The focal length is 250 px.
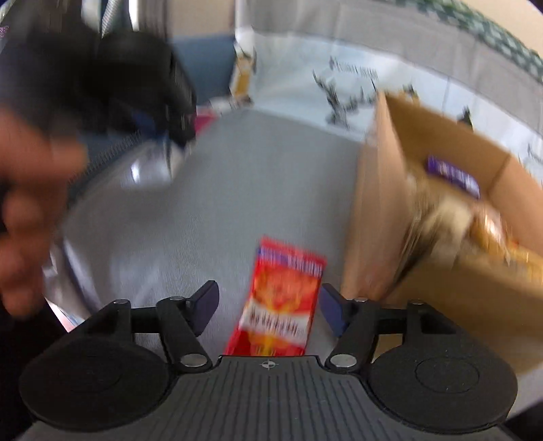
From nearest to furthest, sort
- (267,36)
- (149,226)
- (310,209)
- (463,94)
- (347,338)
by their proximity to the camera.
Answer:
(347,338), (149,226), (310,209), (463,94), (267,36)

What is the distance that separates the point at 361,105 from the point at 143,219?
53.7 centimetres

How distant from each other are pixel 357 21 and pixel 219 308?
68.8cm

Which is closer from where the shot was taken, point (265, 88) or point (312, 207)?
point (312, 207)

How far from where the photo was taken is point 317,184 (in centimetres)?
36.4

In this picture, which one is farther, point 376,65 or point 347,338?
point 376,65

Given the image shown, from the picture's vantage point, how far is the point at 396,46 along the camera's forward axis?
1.469 ft

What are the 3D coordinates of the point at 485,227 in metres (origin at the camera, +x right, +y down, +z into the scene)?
(0.249, -0.001, 0.215)

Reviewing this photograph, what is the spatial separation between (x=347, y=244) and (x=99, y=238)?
295 millimetres

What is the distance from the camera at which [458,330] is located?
2.42 inches

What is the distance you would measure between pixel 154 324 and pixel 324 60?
2.181 feet

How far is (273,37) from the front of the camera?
533mm

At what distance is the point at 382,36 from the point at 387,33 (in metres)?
0.016

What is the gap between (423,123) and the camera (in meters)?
0.328

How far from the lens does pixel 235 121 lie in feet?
1.620

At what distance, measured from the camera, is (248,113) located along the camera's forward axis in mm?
525

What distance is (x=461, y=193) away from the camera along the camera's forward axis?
1.115 feet

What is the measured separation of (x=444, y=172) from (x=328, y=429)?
0.431 m

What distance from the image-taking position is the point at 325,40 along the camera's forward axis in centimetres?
50.1

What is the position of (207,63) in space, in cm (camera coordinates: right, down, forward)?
(-12.9, -34.0, 43.3)

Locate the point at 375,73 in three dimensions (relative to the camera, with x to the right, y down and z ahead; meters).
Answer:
(0.256, -0.377, 0.496)

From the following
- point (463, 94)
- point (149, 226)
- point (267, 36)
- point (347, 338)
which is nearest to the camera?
point (347, 338)
